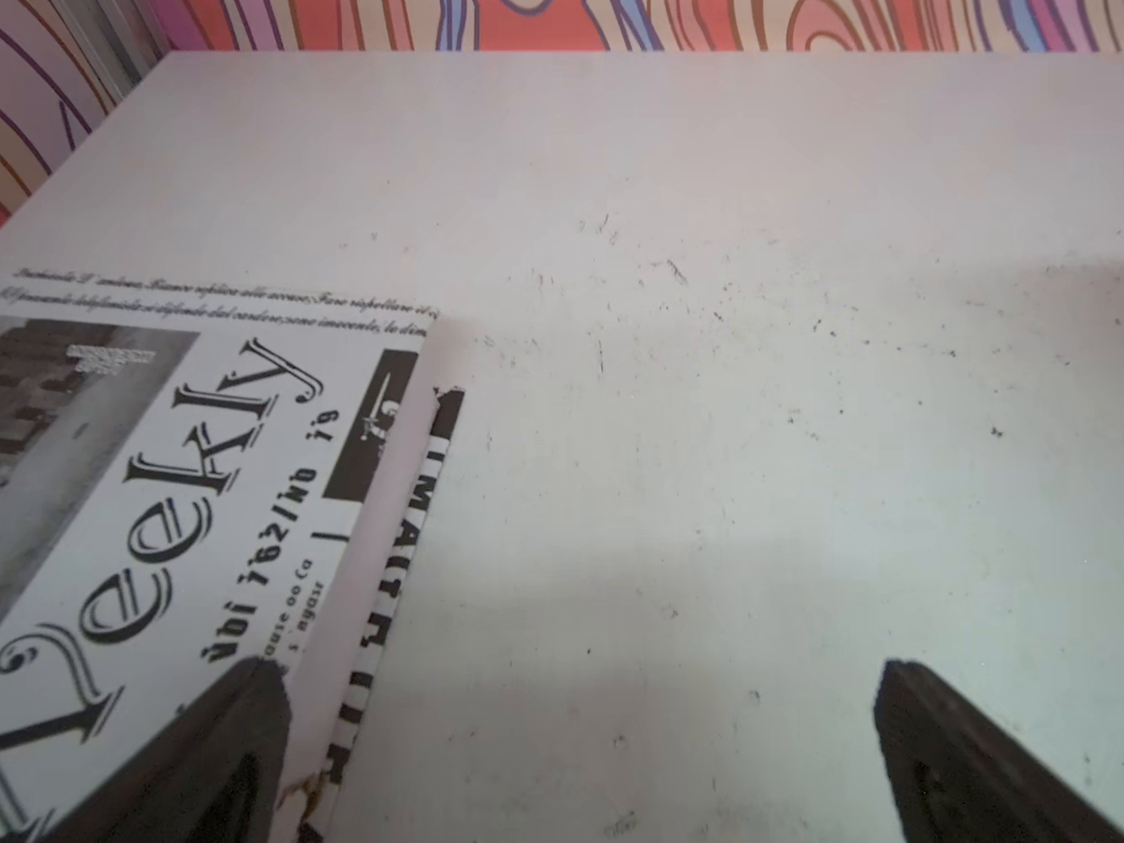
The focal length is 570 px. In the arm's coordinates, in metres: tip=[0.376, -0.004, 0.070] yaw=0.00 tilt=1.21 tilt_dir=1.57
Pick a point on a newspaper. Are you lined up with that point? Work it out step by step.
Newspaper: pixel (86, 508)
Going straight down, the gripper lands at: (607, 767)
Gap right in the image ≈ -0.122 m
Gap up in the image ≈ 0.040 m
Image right, in the arm's axes = (cos(yaw), sin(yaw)) = (cos(0.00), sin(0.00)) = (1.000, 0.000)
Image up, in the arm's axes = (-sin(yaw), cos(yaw)) = (0.000, 1.000)
Move = gap right · image right + gap up · image up = -0.122 · (1.000, 0.000) + 0.040 · (0.000, 1.000) = (-0.122, 0.040) m
Target = tip + move = (0.376, -0.004) + (-0.122, 0.040) = (0.254, 0.036) m
Distance to move = √((-0.122)² + 0.040²) = 0.128 m
Lined up (within 0.02 m)? 0.128 ≥ 0.02, so no
